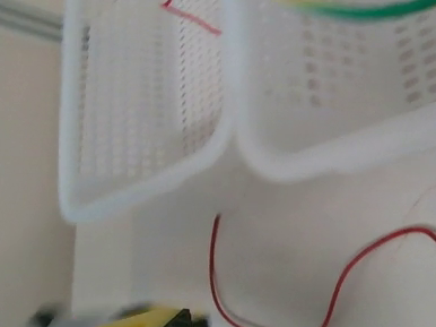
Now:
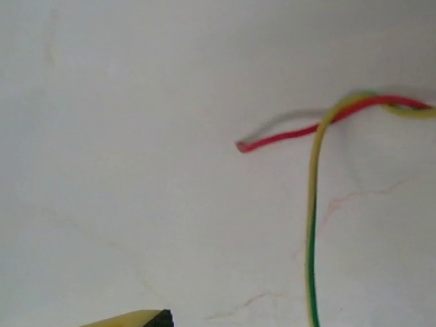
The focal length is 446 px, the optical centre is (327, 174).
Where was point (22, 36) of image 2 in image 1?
[383, 213]
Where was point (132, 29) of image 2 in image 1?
out of view
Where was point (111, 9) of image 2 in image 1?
out of view
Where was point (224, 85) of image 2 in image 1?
out of view
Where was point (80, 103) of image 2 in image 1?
[433, 275]
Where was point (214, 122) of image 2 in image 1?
out of view
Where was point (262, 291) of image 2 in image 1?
out of view
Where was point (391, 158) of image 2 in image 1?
out of view
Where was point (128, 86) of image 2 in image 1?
out of view
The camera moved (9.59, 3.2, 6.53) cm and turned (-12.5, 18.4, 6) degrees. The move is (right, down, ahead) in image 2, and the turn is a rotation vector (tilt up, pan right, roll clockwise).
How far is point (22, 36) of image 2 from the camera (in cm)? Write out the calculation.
Same point in image 1: (383, 213)
Lens distortion: too large to triangulate
Depth ≈ 22.1 cm
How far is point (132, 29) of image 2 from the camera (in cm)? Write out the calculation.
Same point in image 1: out of view, so can't triangulate
Depth ≈ 19.3 cm
